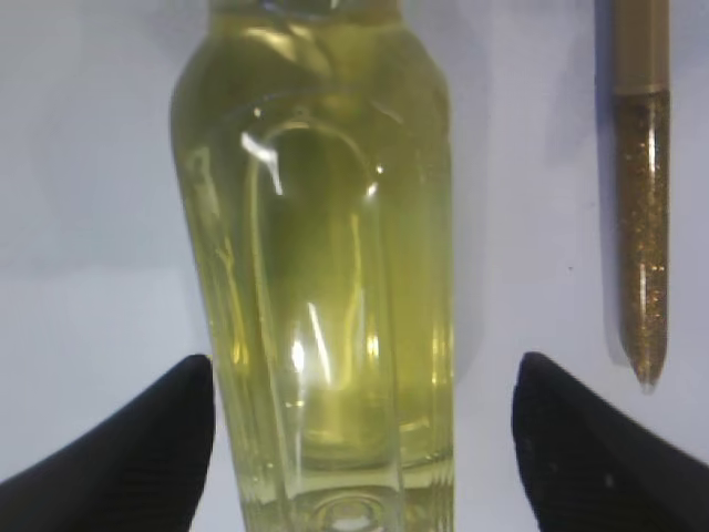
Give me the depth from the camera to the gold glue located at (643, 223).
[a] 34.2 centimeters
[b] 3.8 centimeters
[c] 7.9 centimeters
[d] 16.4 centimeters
[d]

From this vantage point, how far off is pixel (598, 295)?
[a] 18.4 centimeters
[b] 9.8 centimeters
[a]

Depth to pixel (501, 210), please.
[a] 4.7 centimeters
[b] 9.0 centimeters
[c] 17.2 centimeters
[c]

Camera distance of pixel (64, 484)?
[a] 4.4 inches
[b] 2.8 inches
[b]

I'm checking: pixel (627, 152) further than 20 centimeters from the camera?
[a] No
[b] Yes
[a]

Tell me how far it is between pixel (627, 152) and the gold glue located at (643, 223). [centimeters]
2.2 centimeters

